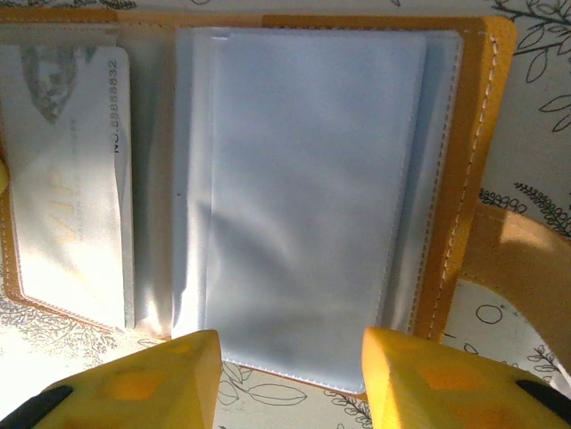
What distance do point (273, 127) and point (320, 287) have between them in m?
0.044

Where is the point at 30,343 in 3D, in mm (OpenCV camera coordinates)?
(-107, 54, 144)

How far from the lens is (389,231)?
89 millimetres

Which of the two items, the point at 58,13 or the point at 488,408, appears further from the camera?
the point at 58,13

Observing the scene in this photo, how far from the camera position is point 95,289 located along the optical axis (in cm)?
11.8

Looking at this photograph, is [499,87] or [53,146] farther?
[53,146]

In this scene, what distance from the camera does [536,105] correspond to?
8.1 cm

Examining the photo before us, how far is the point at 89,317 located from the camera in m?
0.125

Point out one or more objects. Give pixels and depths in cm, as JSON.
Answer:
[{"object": "vacant sleeve", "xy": [303, 197], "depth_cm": 9.1}]

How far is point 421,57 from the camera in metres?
0.079

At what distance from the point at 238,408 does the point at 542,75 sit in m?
0.134

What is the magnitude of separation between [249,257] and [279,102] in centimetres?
4.3

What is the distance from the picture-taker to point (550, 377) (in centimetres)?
9.3

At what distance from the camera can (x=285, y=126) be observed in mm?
88

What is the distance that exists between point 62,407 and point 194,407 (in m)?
0.024

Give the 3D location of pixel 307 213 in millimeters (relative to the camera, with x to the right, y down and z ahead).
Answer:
(5, 0, 92)

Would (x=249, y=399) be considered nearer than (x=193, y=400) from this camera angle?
No

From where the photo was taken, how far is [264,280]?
99mm
